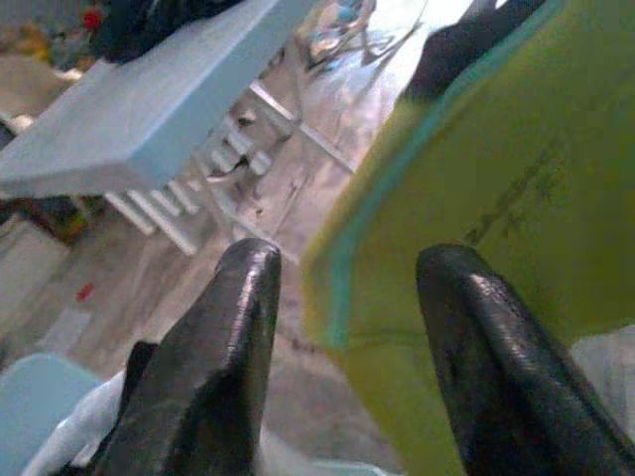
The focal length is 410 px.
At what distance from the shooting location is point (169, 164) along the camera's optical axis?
40.4 cm

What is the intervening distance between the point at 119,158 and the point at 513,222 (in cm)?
36.5

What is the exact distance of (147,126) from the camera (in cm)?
41.1

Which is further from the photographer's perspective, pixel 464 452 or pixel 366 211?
pixel 366 211

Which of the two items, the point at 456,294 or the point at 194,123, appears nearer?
the point at 456,294

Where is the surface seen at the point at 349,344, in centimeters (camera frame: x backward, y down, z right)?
(-13.9, 3.7, 0.9)

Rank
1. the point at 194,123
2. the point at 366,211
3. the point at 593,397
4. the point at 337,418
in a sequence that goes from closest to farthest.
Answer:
the point at 593,397 < the point at 366,211 < the point at 194,123 < the point at 337,418

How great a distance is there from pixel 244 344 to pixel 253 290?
0.014 meters

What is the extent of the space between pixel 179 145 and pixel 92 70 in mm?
741

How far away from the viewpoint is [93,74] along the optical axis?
92.5 centimetres

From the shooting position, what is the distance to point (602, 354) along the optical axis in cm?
76.9

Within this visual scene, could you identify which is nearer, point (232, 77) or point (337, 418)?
point (232, 77)

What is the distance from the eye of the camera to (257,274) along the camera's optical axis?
8.0cm

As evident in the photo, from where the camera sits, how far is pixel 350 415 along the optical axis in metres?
0.896

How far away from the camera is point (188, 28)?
676mm

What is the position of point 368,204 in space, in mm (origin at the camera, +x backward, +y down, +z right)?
(-129, -10, 14)

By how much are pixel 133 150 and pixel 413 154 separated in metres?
0.338

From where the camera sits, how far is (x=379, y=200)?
0.129m

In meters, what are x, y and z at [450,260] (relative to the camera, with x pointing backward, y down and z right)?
(-0.086, 0.005, 0.027)

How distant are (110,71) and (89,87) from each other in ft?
0.180

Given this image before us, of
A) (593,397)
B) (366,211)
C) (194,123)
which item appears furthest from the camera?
(194,123)

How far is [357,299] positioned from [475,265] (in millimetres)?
61

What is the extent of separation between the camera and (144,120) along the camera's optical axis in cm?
43.3
